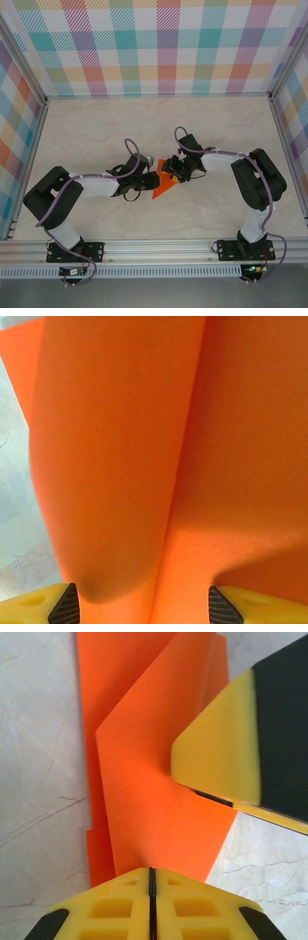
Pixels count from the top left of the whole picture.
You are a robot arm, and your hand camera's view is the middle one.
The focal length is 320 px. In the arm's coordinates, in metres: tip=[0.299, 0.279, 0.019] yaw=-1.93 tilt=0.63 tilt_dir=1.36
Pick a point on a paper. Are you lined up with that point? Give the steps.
Paper: at (276, 427)
Spot straight below the gripper: (164, 578)
Offset right in the picture: about 0.023 m
Offset up in the picture: about 0.055 m
Picture right, in the arm's axes = (cos(yaw), sin(yaw)) = (cos(-1.93), sin(-1.93)) = (-0.352, -0.936)
Picture up, in the arm's axes = (-sin(yaw), cos(yaw)) = (0.936, -0.352)
Move = offset right * picture right + offset up * picture up = 0.023 * (-0.352, -0.936) + 0.055 * (0.936, -0.352) = (0.043, -0.041) m
New position = tip + move = (0.299, 0.279) + (0.043, -0.041) = (0.342, 0.238) m
Distance to move = sqrt(0.043^2 + (-0.041)^2) = 0.059 m
Lined up (within 0.02 m)? 0.059 >= 0.02, so no
